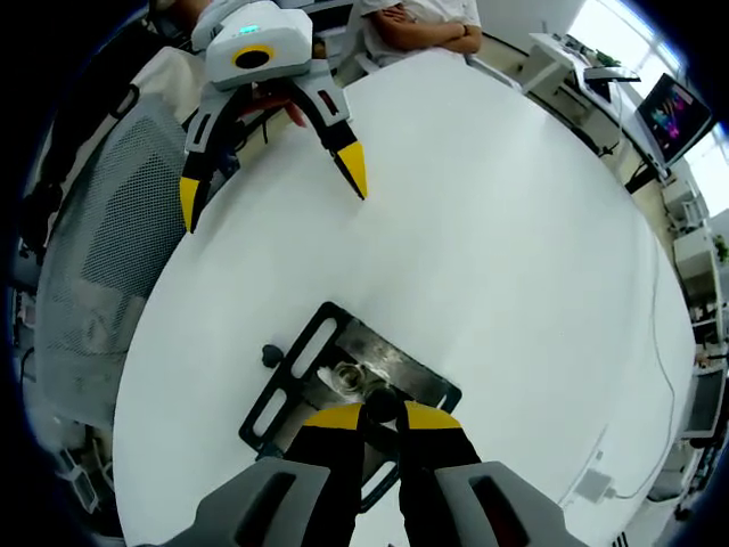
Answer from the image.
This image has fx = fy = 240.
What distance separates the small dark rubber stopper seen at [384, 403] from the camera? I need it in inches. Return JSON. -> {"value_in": 4.7}
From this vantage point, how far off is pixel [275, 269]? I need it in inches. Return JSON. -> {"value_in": 7.8}
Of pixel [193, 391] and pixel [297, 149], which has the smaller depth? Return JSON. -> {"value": "pixel [193, 391]"}
